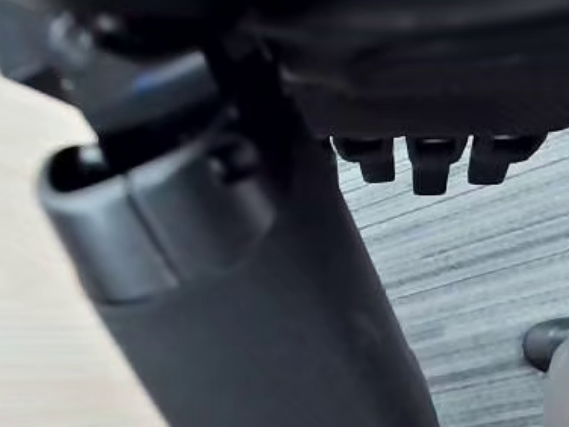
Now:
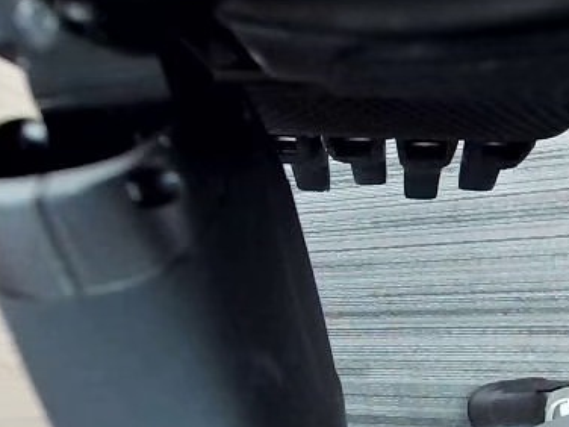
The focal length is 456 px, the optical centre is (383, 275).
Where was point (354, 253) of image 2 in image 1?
[399, 219]
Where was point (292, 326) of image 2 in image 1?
on the gripper
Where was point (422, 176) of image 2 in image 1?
on the gripper
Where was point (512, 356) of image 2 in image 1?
out of view
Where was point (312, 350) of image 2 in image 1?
on the gripper
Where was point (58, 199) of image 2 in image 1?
moved
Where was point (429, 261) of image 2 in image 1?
[476, 207]
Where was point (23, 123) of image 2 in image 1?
on the gripper
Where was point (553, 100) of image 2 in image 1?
on the gripper
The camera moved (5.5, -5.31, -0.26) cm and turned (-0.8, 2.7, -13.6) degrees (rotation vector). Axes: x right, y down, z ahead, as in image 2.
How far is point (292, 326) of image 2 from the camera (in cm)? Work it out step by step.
Match in image 1: it moves with the camera, so can't triangulate
Depth by eye: about 5.3 cm
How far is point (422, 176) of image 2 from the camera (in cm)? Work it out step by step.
Match in image 1: it moves with the camera, so can't triangulate
Depth by eye: about 13.2 cm
